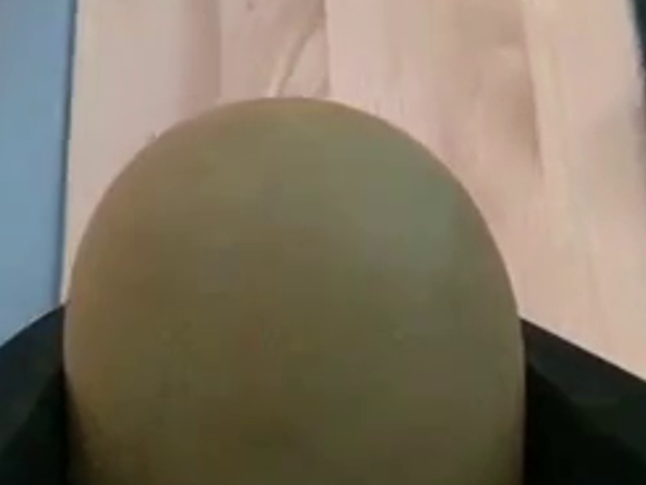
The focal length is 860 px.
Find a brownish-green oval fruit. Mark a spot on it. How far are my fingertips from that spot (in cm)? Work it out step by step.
Where the fingertips would meet: at (283, 349), depth ≈ 11.0 cm
Brownish-green oval fruit: at (293, 362), depth ≈ 7.5 cm
Forward = object depth - fingertip depth = 7.5 - 11.0 = -3.5 cm
Right of the fingertips ≈ -0.2 cm
Down from the fingertips ≈ -0.5 cm
Distance = √(forward² + right² + down²) = √((-3.5)² + (-0.2)² + (-0.5)²) = 3.5 cm
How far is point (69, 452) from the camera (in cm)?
8.6
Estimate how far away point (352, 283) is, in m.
0.08
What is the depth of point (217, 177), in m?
0.08
